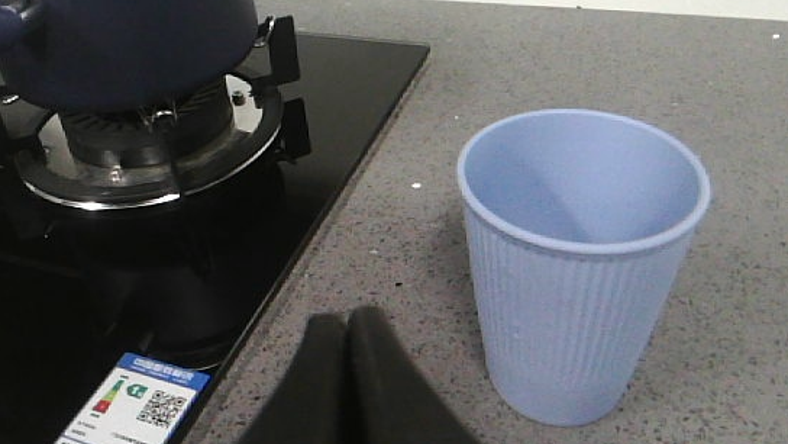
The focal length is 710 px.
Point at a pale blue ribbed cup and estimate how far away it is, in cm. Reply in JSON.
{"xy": [587, 200], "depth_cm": 29.0}
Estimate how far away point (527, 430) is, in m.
0.286
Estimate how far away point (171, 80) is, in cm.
39.3
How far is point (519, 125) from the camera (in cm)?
28.1
